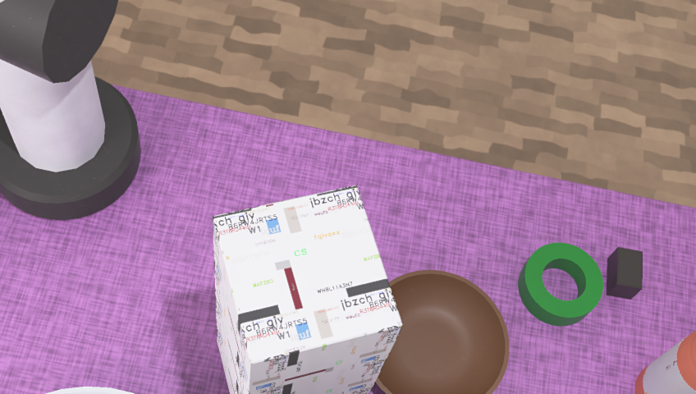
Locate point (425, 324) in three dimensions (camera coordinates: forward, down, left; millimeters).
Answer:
(684, 89, -54)

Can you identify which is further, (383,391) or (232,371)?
(383,391)

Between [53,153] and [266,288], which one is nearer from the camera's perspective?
[266,288]

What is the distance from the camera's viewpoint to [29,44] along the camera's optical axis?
50.5cm

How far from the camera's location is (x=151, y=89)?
71.72 inches

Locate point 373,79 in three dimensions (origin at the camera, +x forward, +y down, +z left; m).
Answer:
(1.885, -0.227, -0.050)

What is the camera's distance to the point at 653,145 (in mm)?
1887

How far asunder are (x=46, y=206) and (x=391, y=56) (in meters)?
1.31

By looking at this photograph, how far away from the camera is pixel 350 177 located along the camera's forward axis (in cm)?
73.3

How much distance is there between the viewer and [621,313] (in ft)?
2.32

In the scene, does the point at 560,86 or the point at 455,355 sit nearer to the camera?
the point at 455,355

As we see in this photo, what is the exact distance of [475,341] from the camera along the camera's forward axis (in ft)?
2.23

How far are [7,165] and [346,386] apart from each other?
11.46 inches

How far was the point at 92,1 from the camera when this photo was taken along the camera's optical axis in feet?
1.76

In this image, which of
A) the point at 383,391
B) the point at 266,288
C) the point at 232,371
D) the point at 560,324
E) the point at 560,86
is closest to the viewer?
the point at 266,288

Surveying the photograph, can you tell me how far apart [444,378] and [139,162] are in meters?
0.27

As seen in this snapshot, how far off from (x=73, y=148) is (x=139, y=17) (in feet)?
4.25

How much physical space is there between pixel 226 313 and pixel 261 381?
0.06 m

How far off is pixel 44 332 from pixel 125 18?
1.32 meters

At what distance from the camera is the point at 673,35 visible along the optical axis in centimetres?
201.1

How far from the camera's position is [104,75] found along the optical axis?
71.78 inches

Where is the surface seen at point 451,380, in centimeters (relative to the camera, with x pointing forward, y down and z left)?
(66.8, 12.5, -7.1)

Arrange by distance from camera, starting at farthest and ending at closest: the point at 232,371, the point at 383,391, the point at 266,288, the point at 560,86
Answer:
the point at 560,86
the point at 383,391
the point at 232,371
the point at 266,288
